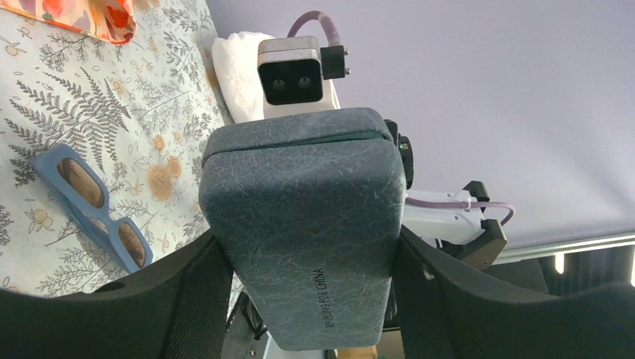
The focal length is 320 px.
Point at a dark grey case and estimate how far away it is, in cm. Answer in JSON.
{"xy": [302, 192], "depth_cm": 9.6}
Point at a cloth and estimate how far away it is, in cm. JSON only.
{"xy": [99, 19], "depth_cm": 33.8}
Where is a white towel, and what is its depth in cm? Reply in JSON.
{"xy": [234, 51], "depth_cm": 58.9}
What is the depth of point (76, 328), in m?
0.05
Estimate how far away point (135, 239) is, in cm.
32.4
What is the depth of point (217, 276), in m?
0.11
